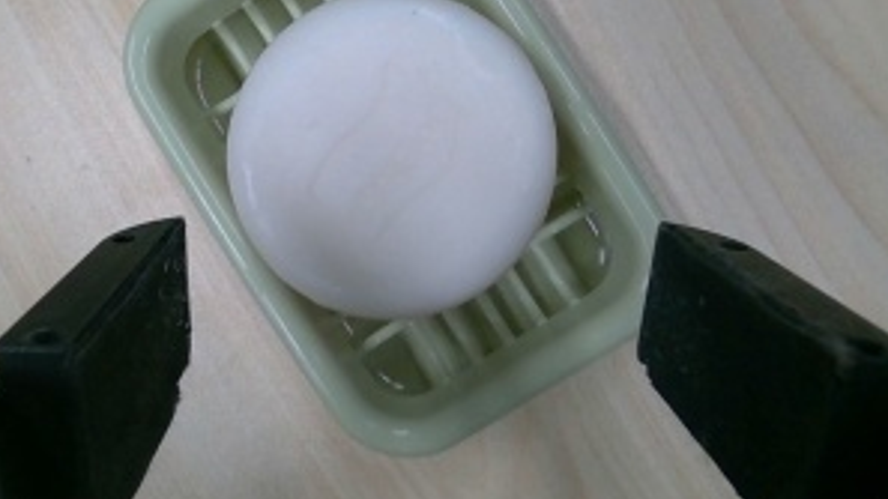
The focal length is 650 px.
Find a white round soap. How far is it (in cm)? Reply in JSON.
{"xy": [393, 150], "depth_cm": 12.4}
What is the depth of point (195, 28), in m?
0.153
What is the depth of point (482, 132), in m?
0.122
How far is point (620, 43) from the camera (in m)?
0.166
